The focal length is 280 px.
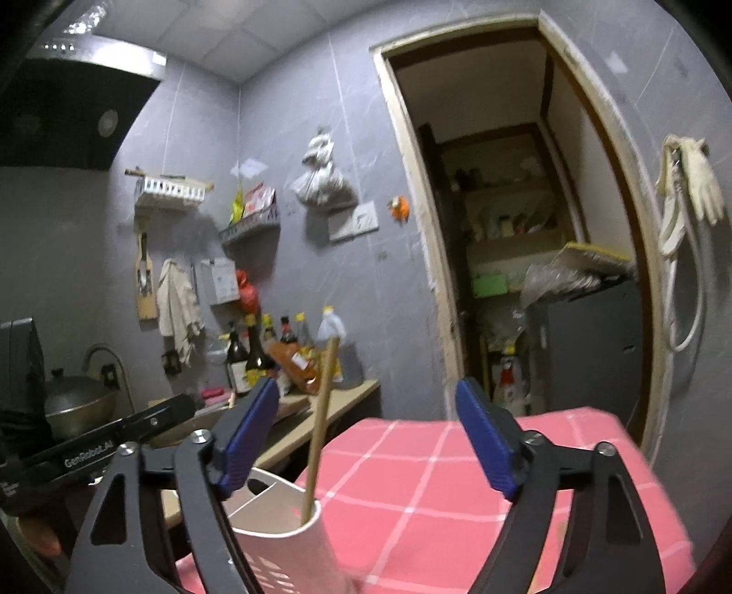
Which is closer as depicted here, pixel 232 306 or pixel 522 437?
pixel 522 437

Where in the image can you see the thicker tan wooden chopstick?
[320, 430]

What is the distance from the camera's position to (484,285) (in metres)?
1.78

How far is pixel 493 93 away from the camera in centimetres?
141.1

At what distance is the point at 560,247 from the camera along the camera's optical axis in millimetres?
1629

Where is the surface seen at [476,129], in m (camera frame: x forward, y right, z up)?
(1.709, 0.862, 1.342)

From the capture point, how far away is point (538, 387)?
4.084ft

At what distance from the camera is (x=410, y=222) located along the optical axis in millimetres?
796

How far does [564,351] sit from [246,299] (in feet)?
4.14

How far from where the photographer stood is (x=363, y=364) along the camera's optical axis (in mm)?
898

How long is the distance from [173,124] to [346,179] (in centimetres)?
81.7

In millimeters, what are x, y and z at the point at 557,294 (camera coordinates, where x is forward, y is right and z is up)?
(1013, 841, 49)

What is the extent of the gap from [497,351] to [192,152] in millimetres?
2117

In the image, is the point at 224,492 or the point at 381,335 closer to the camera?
the point at 224,492

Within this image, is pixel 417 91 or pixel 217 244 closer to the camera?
pixel 217 244

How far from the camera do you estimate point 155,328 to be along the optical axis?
73.1cm

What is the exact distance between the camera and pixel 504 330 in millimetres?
1827

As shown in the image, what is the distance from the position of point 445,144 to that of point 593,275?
1.52 meters
